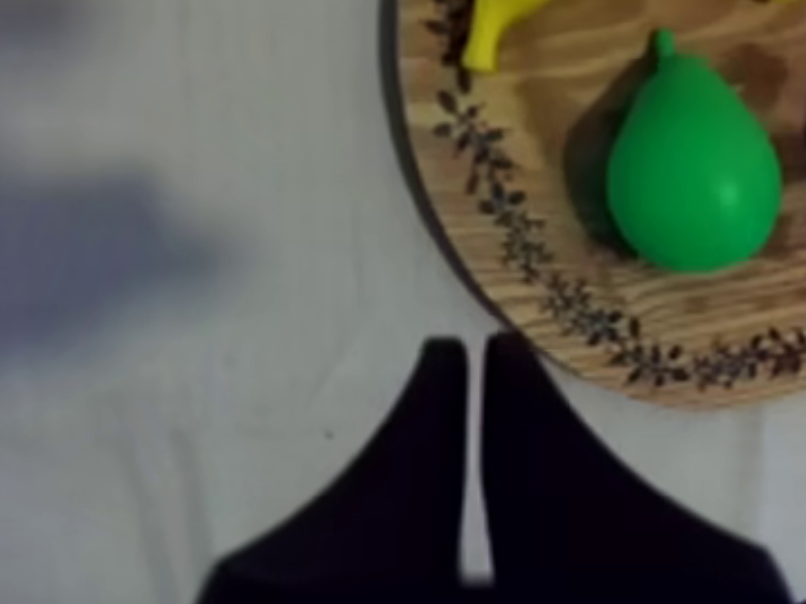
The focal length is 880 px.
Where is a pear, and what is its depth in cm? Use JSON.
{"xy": [690, 176], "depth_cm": 31.7}
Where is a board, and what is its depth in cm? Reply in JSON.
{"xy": [494, 181], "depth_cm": 34.5}
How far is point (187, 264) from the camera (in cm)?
32.2
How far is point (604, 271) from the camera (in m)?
0.36
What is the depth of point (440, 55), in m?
0.33
